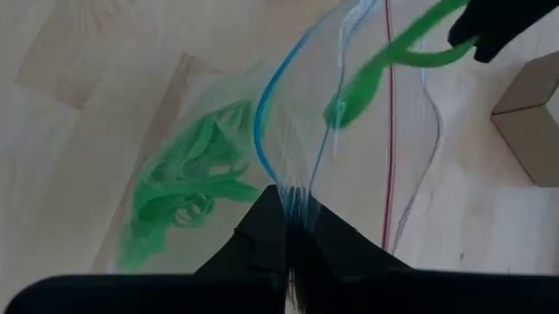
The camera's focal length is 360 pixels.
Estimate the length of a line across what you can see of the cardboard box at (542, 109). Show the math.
Real size ≈ 14.0 cm
Edges: (542, 57), (542, 186)
Apparent size = 186 − 57 = 129 px
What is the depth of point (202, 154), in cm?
24.3
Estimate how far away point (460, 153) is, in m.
0.348
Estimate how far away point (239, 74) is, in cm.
26.8
